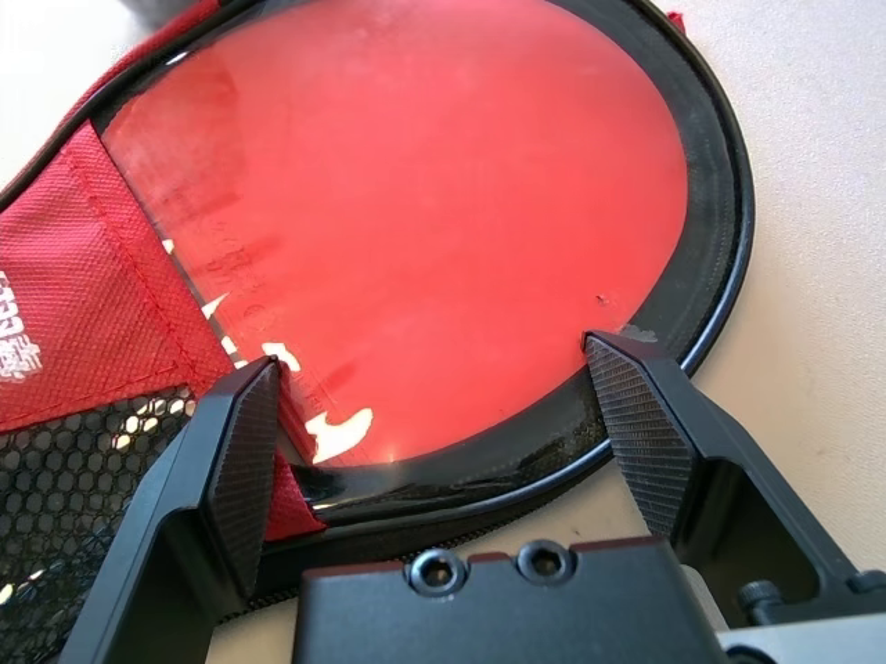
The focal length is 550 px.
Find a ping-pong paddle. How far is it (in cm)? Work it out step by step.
Location: (417, 208)
Edge pixels: (219, 321), (630, 59)
Apparent size = √((630 − 219)² + (321 − 59)²) = 487 px
Actual size ≈ 13.6 cm
Distance from the camera = focal length × actual size / apparent size = 550 × 13.6 / 487 = 15.4 cm
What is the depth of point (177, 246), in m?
0.145
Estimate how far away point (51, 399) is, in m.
0.141
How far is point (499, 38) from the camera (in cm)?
15.5
